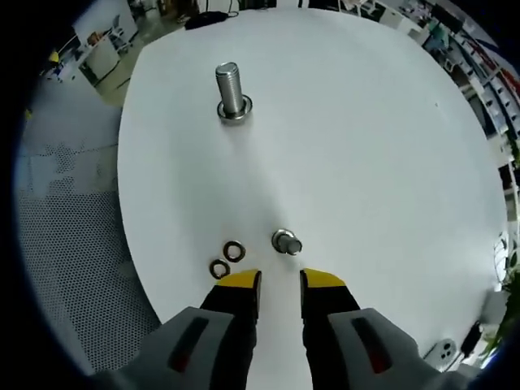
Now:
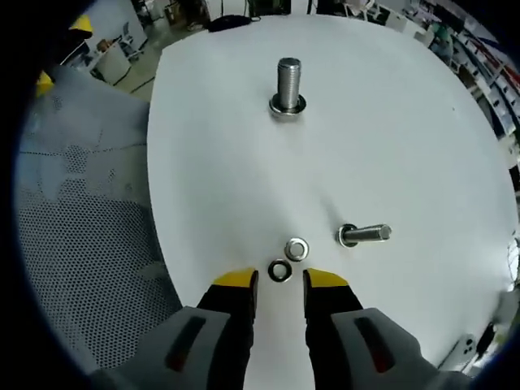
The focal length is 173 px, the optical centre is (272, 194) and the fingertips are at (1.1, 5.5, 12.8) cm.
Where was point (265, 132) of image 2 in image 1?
[212, 137]
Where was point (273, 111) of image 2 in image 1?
[220, 116]
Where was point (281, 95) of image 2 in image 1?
[224, 100]
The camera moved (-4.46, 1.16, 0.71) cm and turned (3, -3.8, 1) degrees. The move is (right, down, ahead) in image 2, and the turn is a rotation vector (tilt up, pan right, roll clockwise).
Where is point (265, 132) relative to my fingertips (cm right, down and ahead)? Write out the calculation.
Same point in image 1: (212, 137)
Lens distortion: too large to triangulate
Estimated depth ~ 16.5 cm
Right of the camera ~ -0.8 cm
Down from the camera ~ -6.2 cm
Offset = (right, down, depth) - fingertips = (-0.8, -6.2, 16.5) - (1.1, 5.5, 12.8) = (-1.9, -11.7, 3.7) cm
Would closing now pinch that exact spot? no
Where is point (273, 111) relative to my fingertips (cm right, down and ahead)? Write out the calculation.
Same point in image 1: (220, 116)
Lens distortion: too large to triangulate
Estimated depth ~ 15.7 cm
Right of the camera ~ 0.1 cm
Down from the camera ~ -8.3 cm
Offset = (right, down, depth) - fingertips = (0.1, -8.3, 15.7) - (1.1, 5.5, 12.8) = (-1.0, -13.8, 2.9) cm
Would closing now pinch that exact spot? no
